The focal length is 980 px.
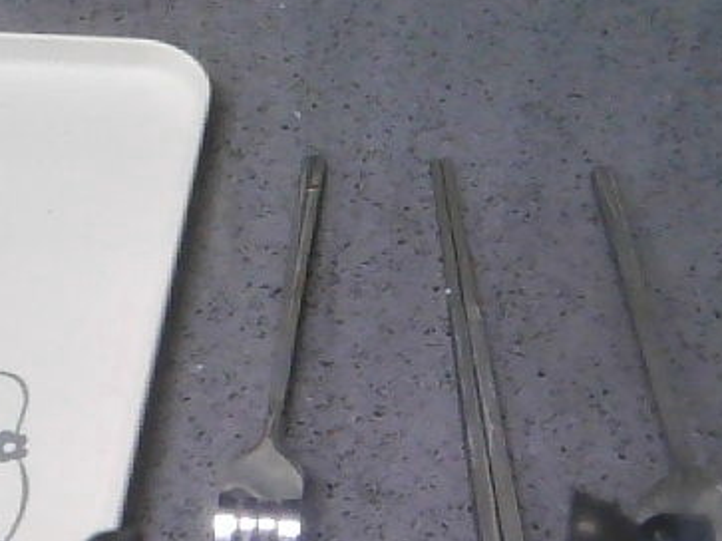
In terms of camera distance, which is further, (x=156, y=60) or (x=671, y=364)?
(x=156, y=60)

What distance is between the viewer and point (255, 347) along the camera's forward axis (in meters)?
0.32

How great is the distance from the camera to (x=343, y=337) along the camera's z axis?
1.074ft

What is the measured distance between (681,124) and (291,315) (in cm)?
18.1

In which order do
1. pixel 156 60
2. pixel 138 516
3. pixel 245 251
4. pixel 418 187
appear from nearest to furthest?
1. pixel 138 516
2. pixel 245 251
3. pixel 418 187
4. pixel 156 60

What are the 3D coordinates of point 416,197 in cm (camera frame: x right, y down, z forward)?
(2.1, -2.7, 37.1)

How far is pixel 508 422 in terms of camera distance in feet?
1.00

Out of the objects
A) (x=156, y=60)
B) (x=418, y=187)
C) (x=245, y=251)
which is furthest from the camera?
(x=156, y=60)

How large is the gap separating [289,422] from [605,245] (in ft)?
0.44

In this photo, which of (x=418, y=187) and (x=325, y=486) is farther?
(x=418, y=187)

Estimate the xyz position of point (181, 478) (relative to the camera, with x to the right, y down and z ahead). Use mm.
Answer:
(-54, 63, 291)

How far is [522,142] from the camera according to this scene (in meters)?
0.39

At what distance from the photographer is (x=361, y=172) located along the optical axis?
0.38m

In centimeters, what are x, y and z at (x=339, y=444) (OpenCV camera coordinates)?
(-0.7, 5.4, 30.0)

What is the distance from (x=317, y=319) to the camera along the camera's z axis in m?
0.33

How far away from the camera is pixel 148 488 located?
289 millimetres

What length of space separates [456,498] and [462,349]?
55 millimetres

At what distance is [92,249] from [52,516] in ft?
0.34

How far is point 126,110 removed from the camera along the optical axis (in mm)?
399

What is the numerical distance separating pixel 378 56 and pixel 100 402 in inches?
7.88

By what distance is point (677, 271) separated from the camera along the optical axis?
34.8cm

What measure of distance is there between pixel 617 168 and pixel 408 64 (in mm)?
101

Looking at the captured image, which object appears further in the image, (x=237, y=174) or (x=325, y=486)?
(x=237, y=174)
